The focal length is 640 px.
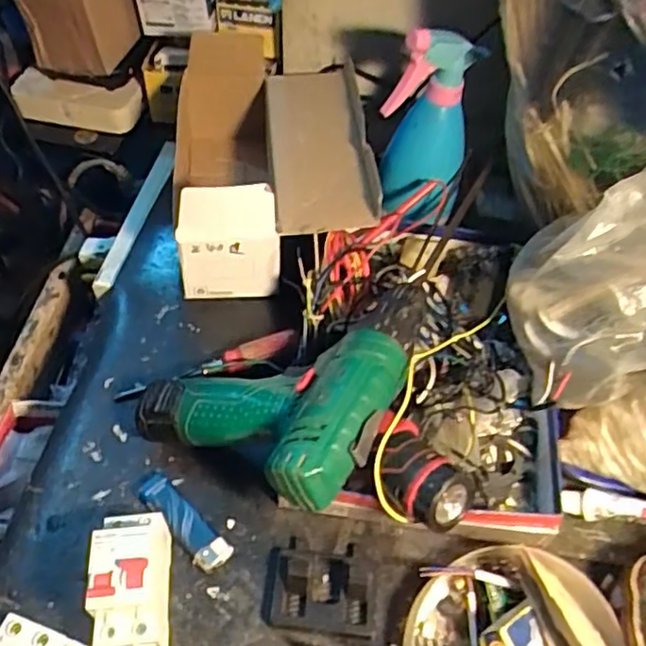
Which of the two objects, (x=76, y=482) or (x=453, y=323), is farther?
(x=453, y=323)

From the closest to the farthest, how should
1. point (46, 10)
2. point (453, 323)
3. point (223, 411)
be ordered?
point (223, 411) → point (453, 323) → point (46, 10)

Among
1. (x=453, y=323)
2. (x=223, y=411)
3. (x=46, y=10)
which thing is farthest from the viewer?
(x=46, y=10)

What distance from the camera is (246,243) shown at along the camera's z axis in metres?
0.53

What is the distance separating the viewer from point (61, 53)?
0.68m

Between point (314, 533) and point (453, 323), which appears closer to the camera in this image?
point (314, 533)

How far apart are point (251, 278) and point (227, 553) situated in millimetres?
235

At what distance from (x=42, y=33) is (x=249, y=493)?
524 mm

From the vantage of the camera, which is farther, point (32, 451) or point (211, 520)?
point (32, 451)

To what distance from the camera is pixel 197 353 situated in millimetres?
539

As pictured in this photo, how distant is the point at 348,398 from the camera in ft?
1.31

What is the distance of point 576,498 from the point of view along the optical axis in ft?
1.56

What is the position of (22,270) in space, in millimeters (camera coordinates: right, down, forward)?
(-540, -94, 1148)

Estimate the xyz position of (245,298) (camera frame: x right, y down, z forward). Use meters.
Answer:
(-0.072, -0.022, 0.587)

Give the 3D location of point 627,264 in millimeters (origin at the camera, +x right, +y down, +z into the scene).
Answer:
(209, -40, 438)

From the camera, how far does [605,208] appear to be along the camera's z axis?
43.8cm

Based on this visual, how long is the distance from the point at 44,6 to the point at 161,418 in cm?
45.3

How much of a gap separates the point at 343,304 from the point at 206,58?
1.008ft

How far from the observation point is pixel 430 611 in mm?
423

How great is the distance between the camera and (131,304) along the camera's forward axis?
0.58m

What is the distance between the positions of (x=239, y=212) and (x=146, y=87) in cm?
29.8

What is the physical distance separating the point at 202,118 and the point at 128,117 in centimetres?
10.1

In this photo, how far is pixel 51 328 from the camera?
660mm
